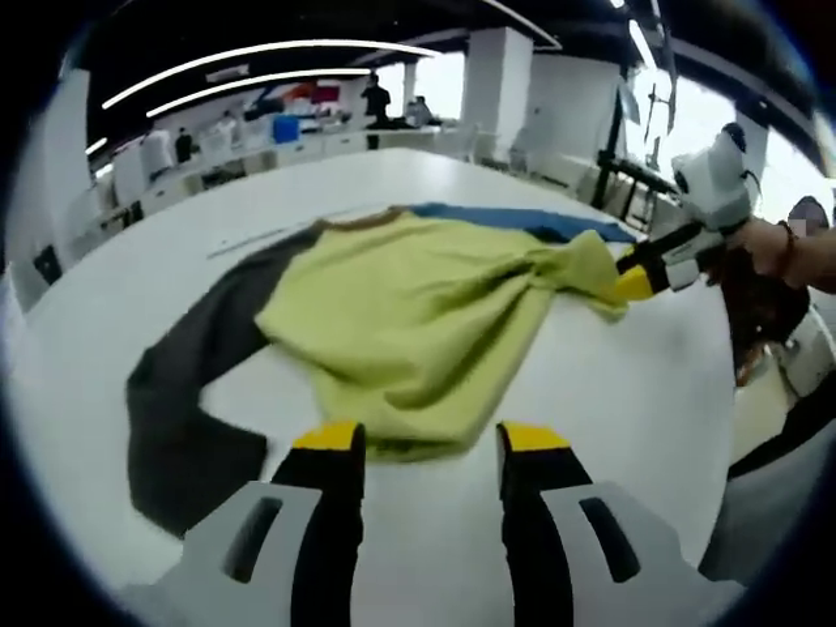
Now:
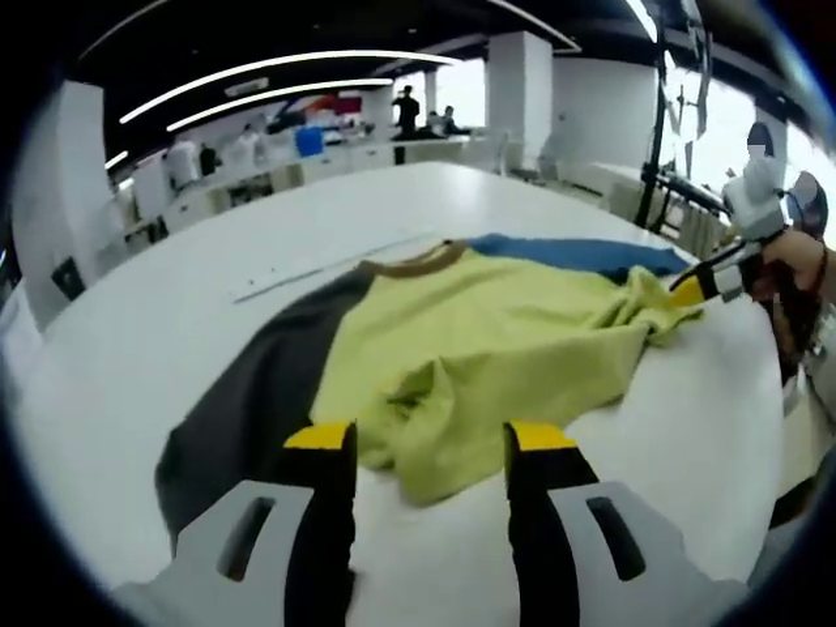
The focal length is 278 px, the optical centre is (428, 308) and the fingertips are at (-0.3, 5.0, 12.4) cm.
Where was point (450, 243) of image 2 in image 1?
[393, 208]
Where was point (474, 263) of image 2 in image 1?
[410, 221]
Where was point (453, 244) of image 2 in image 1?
[396, 209]
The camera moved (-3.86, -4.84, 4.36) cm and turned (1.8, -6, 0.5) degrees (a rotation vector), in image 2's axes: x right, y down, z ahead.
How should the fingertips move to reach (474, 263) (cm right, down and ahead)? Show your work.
Match in image 1: (410, 221)
Lens distortion: small
Without the rotation = (410, 221) rotated by (-1.8, 6, -0.5) degrees = (438, 231)
Shift in x = 438 - 474 = -36 px
Pixels from centre = 438 - 428 = 10 px
Depth = (focal length * move right - pixels from centre * move ahead) / shift = (278 * (-3.86) - 10 * 4.36) / (-36) = (-1073.08 - 43.6) / (-36) = -1116.68 / (-36) = 31.0 cm
Right of the camera: about 5.2 cm
Down from the camera: about -5.1 cm
Offset = (right, down, depth) - fingertips = (5.2, -5.1, 31.0) - (-0.3, 5.0, 12.4) = (5.5, -10.1, 18.6) cm
Would closing now pinch that exact spot? no
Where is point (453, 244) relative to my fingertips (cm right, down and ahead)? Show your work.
Match in image 1: (396, 209)
Lens distortion: too large to triangulate
Depth by eye: about 32.8 cm
Right of the camera: about 3.1 cm
Down from the camera: about -7.7 cm
Offset = (right, down, depth) - fingertips = (3.1, -7.7, 32.8) - (-0.3, 5.0, 12.4) = (3.4, -12.7, 20.4) cm
Would closing now pinch that exact spot? no
